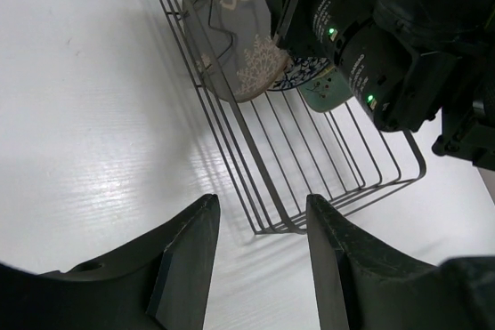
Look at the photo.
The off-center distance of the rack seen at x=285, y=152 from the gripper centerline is 2.1 centimetres to the right.
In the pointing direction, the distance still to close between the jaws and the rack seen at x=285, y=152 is 23.2 centimetres.
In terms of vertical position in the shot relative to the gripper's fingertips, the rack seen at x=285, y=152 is further up.
